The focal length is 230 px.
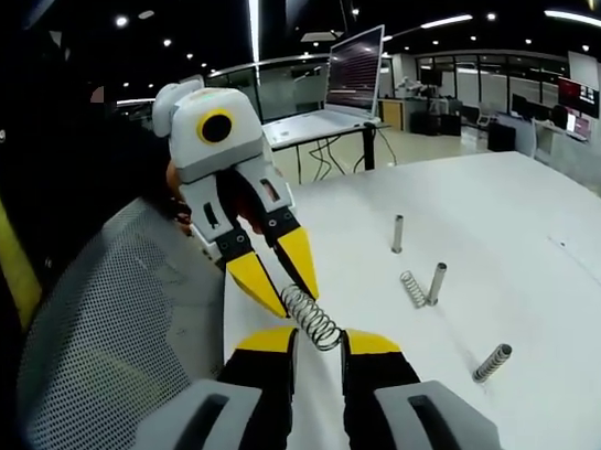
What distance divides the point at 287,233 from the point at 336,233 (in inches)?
9.64

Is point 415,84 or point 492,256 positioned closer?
point 492,256

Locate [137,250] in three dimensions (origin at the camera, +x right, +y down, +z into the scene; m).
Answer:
(-0.189, 0.029, 0.222)

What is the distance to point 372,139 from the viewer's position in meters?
0.706

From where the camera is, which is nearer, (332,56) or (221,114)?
(221,114)

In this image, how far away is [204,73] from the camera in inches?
194.52

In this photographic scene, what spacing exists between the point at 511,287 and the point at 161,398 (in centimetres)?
42.4

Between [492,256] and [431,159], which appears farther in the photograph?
[431,159]

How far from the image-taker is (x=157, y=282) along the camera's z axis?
22.7cm

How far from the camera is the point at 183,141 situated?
14.8 cm

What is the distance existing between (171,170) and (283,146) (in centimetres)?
30.2

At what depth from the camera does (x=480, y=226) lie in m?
0.330

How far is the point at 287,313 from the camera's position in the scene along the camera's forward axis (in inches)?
5.37

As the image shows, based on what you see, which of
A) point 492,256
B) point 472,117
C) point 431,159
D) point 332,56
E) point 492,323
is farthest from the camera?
point 472,117

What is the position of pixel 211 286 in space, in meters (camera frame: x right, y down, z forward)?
(-0.130, 0.087, 0.312)

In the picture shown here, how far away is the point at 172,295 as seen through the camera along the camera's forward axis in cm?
23.9

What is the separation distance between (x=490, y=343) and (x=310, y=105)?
239.42 inches

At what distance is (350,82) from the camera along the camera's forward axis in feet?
1.805

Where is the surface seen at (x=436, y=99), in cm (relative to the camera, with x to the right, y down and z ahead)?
(287.1, -273.5, 389.6)

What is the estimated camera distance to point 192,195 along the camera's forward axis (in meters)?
0.172

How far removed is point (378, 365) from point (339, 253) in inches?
10.98

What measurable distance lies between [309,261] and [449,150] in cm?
405.3

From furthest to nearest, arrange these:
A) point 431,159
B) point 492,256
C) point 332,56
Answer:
point 431,159, point 332,56, point 492,256
